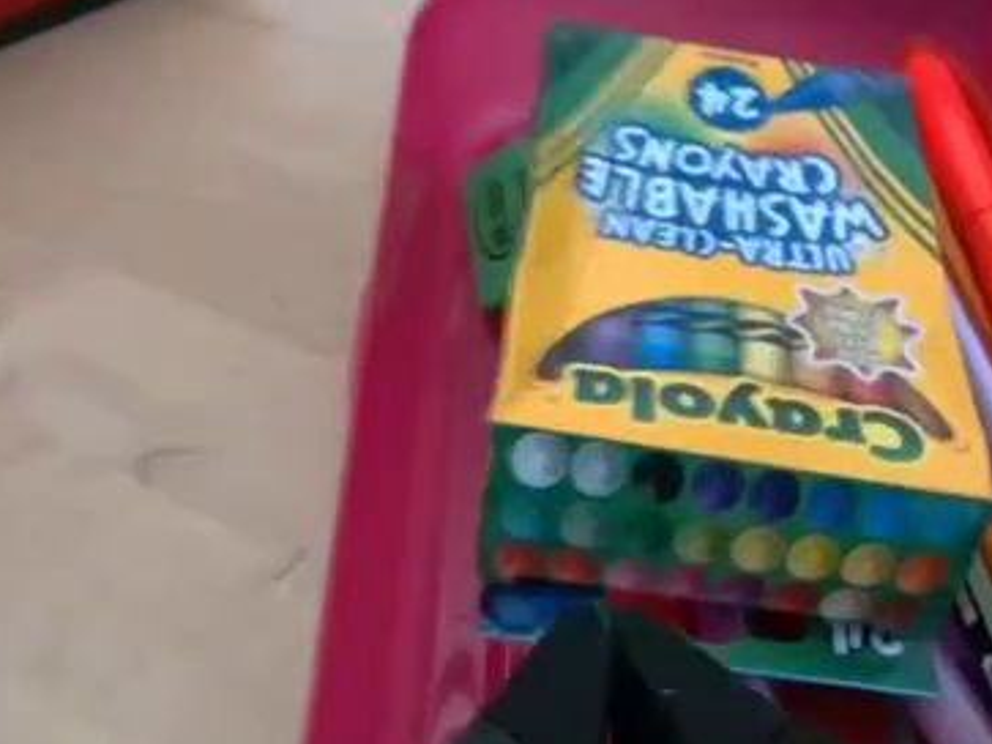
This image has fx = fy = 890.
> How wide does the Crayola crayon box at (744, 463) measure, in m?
0.068 m
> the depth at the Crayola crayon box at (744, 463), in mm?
117 mm
